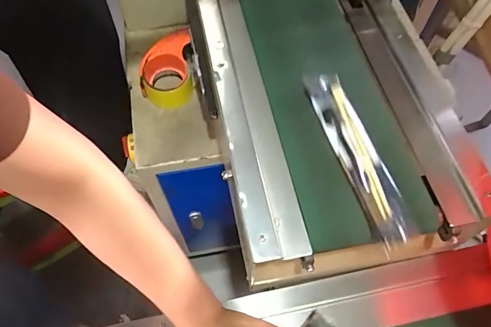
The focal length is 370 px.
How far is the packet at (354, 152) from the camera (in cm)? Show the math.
Edges: (320, 75), (402, 244)
Physical size ≈ 22.9 cm
Size in the image = √((402 − 320)² + (244 − 75)²) = 188 px
Distance from the camera = focal length × physical size / size in the image = 370 × 22.9 / 188 = 45.1 cm
